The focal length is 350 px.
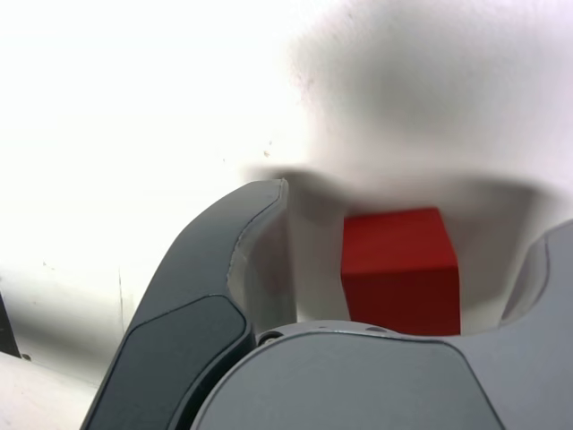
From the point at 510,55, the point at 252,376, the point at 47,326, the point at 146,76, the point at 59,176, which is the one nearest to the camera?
the point at 252,376

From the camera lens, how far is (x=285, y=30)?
123 millimetres

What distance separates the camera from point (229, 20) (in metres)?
0.124

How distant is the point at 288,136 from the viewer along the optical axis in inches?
5.62

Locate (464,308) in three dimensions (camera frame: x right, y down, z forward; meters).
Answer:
(0.088, 0.045, 0.169)

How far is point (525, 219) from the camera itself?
0.464ft

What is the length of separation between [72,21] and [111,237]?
10.6cm

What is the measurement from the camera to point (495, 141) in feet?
0.419

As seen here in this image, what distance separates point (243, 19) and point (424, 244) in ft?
0.337

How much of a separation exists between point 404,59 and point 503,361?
0.101m

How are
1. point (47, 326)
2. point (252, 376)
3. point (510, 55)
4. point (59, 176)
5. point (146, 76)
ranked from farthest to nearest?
point (47, 326) → point (59, 176) → point (146, 76) → point (510, 55) → point (252, 376)

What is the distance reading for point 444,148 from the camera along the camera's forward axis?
0.133m

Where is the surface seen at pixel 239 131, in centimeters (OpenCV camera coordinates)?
(-1.8, -3.5, 14.6)

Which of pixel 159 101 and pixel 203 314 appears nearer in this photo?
pixel 203 314

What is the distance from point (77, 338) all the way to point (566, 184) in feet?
0.989

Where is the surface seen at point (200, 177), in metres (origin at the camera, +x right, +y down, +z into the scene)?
(-0.039, -0.017, 0.161)

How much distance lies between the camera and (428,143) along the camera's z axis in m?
0.133

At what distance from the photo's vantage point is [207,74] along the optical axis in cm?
13.6

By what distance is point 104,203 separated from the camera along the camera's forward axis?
0.181 meters

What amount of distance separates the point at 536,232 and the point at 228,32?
0.146 meters

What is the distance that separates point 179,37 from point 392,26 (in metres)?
0.077

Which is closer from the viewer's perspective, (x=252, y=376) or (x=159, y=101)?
(x=252, y=376)
